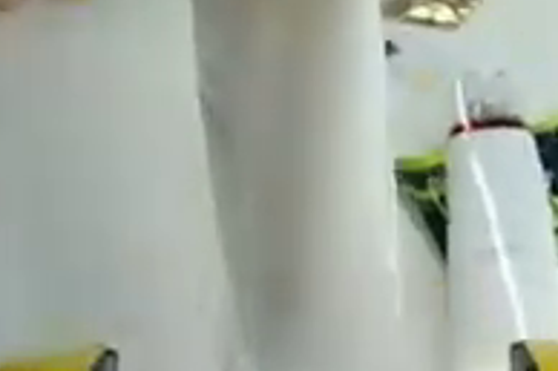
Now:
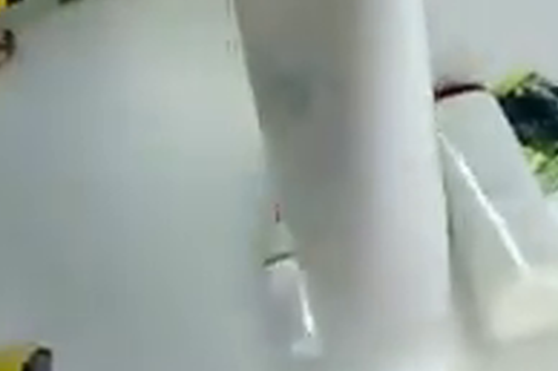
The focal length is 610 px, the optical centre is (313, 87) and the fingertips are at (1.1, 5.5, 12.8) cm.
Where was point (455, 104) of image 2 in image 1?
[491, 139]
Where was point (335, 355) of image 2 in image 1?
out of view
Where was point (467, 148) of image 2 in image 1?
[496, 190]
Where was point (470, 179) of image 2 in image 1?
[495, 230]
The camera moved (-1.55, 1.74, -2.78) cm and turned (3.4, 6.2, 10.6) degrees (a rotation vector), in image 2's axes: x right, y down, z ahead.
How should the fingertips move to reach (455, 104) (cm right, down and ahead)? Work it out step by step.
Match in image 1: (491, 139)
Lens distortion: small
With the camera's turn undone = (491, 139) rotated by (-3.4, -6.2, -10.6) degrees = (432, 147)
Shift in y = 147 - 104 = 43 px
Pixels from centre = 147 - 87 = 60 px
Depth = (focal length * move down - pixels from centre * move ahead) / shift = (610 * 1.74 - 60 * (-2.78)) / 43 = (1061.4 - (-166.8)) / 43 = 1228.2 / 43 = 28.6 cm
Right of the camera = (x - centre x) * depth / focal length = (455 - 313) * 28.6 / 610 = 6.7 cm
Down from the camera = (y - centre y) * depth / focal length = (104 - 87) * 28.6 / 610 = 0.8 cm
Offset = (right, down, depth) - fingertips = (6.7, 0.8, 28.6) - (1.1, 5.5, 12.8) = (5.6, -4.7, 15.8) cm
Between the fingers? no
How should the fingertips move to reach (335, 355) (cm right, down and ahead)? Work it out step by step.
Match in image 1: out of view, so can't triangulate
Depth by eye ≈ 16.2 cm
Right of the camera ≈ 0.6 cm
Down from the camera ≈ 7.6 cm
Offset = (right, down, depth) - fingertips = (0.6, 7.6, 16.2) - (1.1, 5.5, 12.8) = (-0.5, 2.1, 3.4) cm
Between the fingers? no
